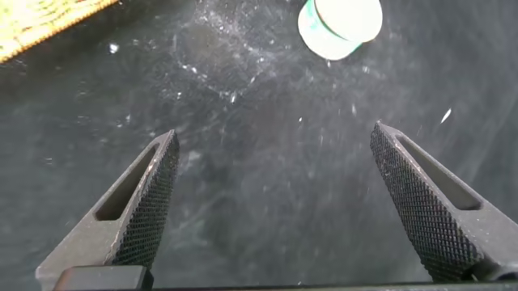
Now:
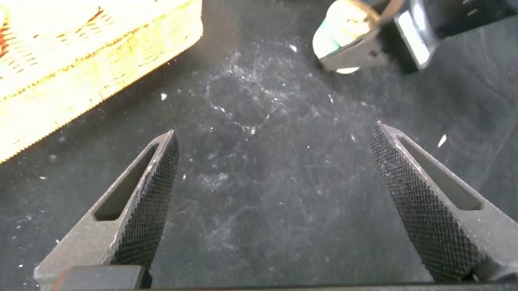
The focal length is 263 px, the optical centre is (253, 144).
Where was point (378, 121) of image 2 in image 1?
[380, 91]
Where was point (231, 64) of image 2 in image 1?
[206, 9]
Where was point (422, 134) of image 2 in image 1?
[428, 106]
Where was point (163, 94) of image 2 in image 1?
[114, 46]
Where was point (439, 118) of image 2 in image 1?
[446, 89]
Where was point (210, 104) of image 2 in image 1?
[177, 62]
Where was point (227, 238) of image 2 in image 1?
[200, 231]
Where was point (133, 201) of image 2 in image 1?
on the gripper
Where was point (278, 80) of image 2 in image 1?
[265, 35]
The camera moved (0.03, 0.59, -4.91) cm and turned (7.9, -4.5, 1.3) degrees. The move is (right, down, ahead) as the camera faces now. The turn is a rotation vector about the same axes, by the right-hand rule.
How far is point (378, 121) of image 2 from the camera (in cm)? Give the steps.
Same point in image 1: (380, 91)
Lens distortion: small
Without the rotation = (380, 91) rotated by (-7.9, 4.5, -1.3) degrees = (403, 123)
Disparity in x = 403 - 378 = 25 px
Pixels from centre = 403 - 253 = 150 px
Depth = (focal length · move right - pixels from centre · move ahead) / disparity = (263 · 0.03 - 150 · (-4.91)) / 25 = (7.89 - (-736.5)) / 25 = 744.39 / 25 = 29.8 cm
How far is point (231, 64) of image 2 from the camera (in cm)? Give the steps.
Same point in image 1: (206, 9)
Lens distortion: small
Without the rotation = (206, 9) rotated by (-7.9, 4.5, -1.3) degrees = (227, 54)
Disparity in y = 54 - 64 = -10 px
Pixels from centre = 54 - 144 = -90 px
Depth = (focal length · move down - pixels from centre · move ahead) / disparity = (263 · 0.59 - (-90) · (-4.91)) / (-10) = (155.17 - 441.9) / (-10) = -286.73 / (-10) = 28.7 cm
